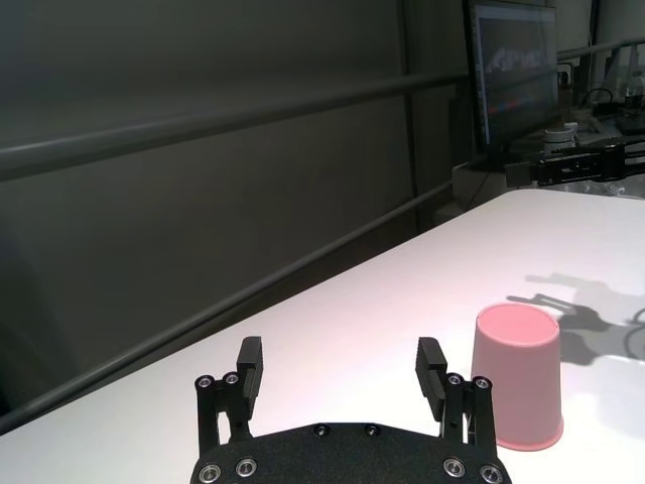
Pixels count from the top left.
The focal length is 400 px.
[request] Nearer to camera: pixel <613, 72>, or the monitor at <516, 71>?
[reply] The monitor at <516, 71>
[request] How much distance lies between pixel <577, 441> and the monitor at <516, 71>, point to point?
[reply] 1103 mm
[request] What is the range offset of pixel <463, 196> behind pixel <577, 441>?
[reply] 1002 mm
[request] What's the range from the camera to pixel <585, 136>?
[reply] 1394 mm
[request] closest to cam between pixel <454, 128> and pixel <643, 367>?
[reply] Pixel <643, 367>
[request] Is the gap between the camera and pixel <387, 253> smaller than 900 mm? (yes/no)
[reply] Yes
